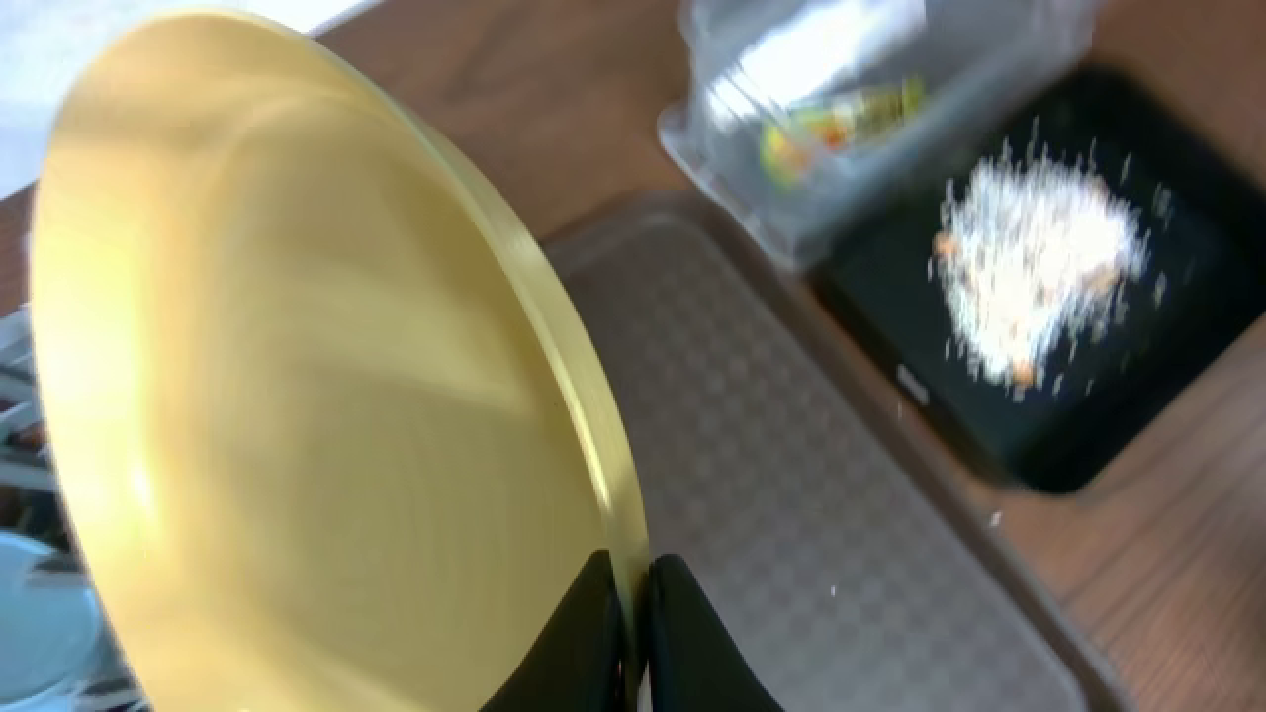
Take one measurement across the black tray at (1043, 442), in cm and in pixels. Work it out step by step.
Actual size ≈ 20.1 cm
Edges: (956, 153), (1174, 395)
Size in pixels = √((1174 − 956)² + (395 − 153)²) = 326 px
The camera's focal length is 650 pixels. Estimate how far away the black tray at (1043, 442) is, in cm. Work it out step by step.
Depth = focal length × actual size / size in pixels = 650 × 20.1 / 326 = 40.1 cm
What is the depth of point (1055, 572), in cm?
35.7
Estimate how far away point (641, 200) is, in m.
0.41
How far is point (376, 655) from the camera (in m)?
0.17
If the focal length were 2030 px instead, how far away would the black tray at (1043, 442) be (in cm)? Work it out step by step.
Depth = focal length × actual size / size in pixels = 2030 × 20.1 / 326 = 125.2 cm
